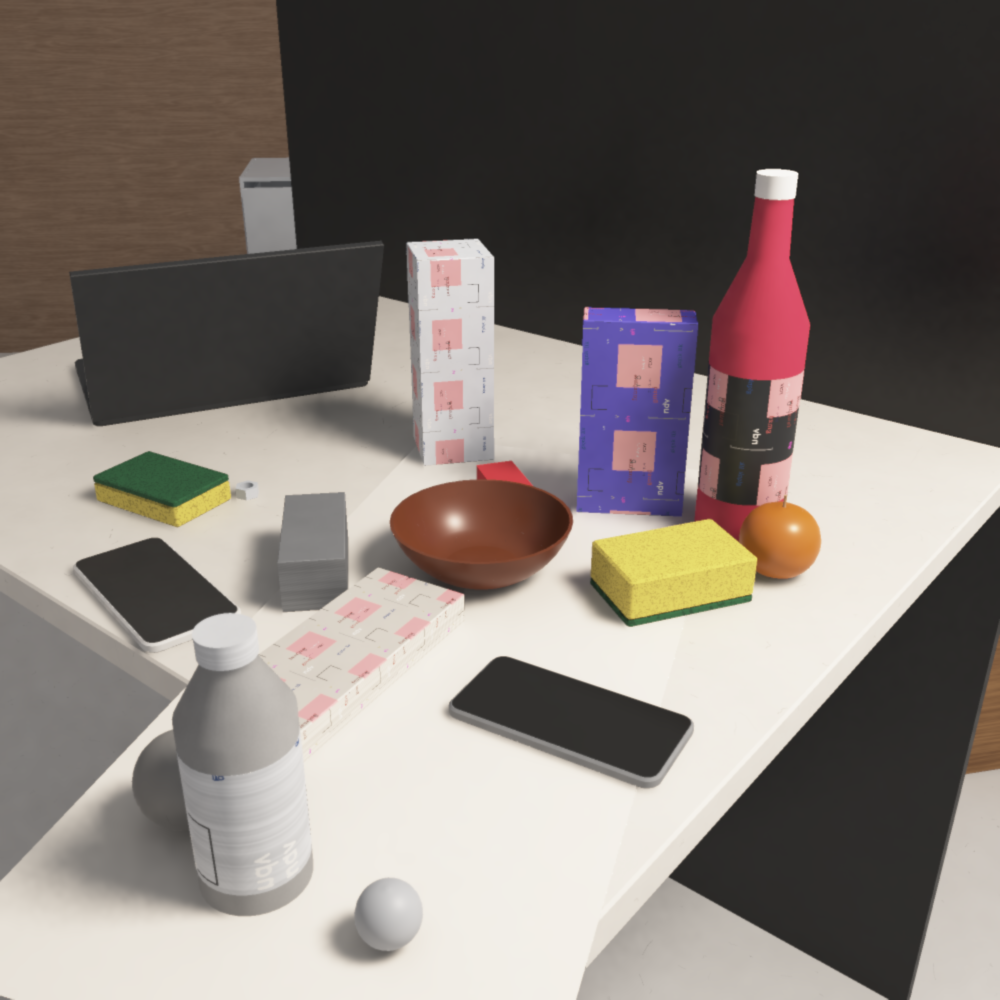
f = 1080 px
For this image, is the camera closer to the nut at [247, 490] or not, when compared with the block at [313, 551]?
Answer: no
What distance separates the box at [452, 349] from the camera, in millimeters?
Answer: Somewhere near 1011 millimetres.
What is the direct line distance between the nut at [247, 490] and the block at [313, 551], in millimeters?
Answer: Roughly 202 millimetres.
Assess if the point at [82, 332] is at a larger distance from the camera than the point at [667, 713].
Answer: yes
